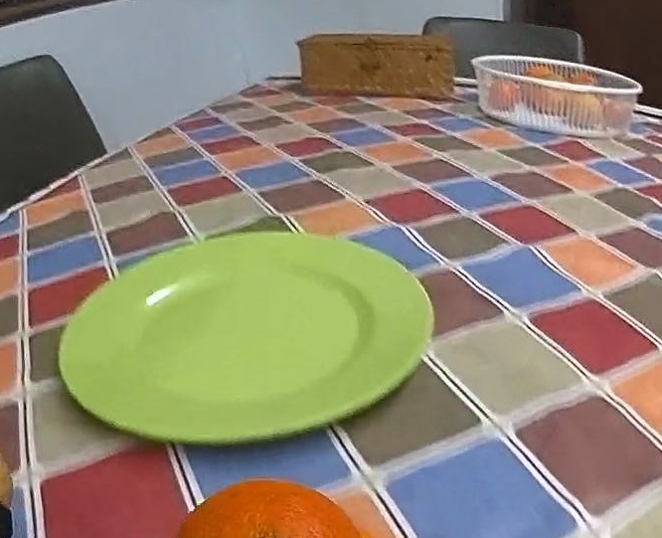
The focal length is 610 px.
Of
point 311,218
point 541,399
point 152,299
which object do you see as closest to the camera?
point 541,399

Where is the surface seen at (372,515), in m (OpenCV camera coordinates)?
(0.019, 0.104, 0.245)

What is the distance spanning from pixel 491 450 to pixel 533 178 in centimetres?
41.9

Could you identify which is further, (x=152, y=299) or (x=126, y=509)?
(x=152, y=299)

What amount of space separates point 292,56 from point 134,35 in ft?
2.277

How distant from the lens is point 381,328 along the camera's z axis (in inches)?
13.76

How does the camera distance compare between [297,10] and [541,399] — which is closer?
[541,399]

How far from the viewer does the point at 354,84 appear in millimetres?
1007

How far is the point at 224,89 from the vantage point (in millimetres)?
1989

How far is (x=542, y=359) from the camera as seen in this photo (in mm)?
344

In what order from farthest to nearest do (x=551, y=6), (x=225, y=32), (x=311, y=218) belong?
(x=551, y=6), (x=225, y=32), (x=311, y=218)

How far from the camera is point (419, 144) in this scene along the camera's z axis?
2.404 ft

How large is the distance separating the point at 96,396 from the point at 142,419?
0.036 meters

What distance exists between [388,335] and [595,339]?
13.7 cm

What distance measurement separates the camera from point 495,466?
0.881 feet

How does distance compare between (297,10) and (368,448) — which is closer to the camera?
(368,448)

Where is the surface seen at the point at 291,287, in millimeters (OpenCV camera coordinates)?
(-26, 13, 411)

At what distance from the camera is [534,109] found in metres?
0.850

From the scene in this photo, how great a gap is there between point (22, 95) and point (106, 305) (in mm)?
952

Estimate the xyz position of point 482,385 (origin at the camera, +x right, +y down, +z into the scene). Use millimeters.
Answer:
(83, 61, 323)

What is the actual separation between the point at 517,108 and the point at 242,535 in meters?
0.870

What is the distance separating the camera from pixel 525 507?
0.246m

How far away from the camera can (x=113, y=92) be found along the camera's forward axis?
1.476 m
